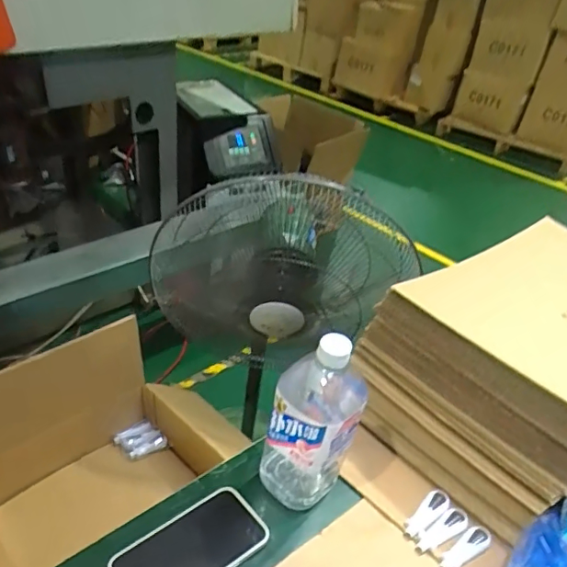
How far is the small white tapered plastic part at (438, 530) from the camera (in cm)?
59.9
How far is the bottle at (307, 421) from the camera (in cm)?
57.4
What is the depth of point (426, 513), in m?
0.611
